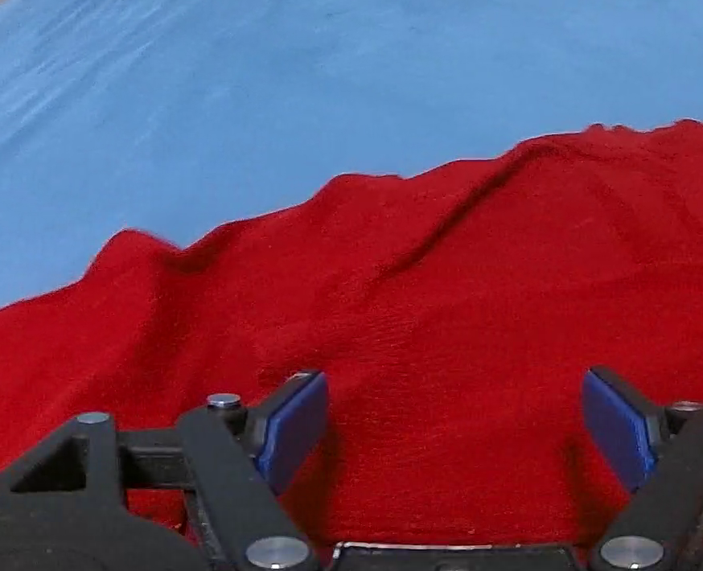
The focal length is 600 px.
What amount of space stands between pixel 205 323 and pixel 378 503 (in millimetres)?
102

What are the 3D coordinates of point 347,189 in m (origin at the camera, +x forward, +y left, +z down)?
(0.287, 0.002, -0.046)

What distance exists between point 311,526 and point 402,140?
0.22 metres

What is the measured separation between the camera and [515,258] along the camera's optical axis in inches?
9.65

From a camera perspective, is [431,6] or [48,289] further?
[431,6]

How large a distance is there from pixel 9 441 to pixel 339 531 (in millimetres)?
131

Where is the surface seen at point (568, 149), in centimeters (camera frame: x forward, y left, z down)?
(29.6, -11.4, -7.2)

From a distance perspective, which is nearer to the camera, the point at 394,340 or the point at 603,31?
the point at 394,340

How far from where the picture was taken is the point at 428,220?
262mm

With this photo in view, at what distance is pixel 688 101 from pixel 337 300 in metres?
0.27

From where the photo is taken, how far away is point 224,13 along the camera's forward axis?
1.681ft

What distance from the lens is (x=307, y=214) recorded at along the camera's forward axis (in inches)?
10.91

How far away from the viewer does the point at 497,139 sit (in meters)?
0.32

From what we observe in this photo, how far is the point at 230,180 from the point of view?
310mm

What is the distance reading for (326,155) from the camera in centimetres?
31.8

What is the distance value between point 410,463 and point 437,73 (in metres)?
0.28

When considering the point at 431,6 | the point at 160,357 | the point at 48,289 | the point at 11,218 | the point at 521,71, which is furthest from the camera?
the point at 431,6

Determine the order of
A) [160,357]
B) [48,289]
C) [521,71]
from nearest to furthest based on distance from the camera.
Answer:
[160,357], [48,289], [521,71]

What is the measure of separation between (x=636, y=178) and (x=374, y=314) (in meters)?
0.16

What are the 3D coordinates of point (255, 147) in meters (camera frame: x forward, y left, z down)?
(0.333, 0.056, -0.077)

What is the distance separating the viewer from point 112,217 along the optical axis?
11.72 inches

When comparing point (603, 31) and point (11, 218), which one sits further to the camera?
point (603, 31)

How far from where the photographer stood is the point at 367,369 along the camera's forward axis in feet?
0.69
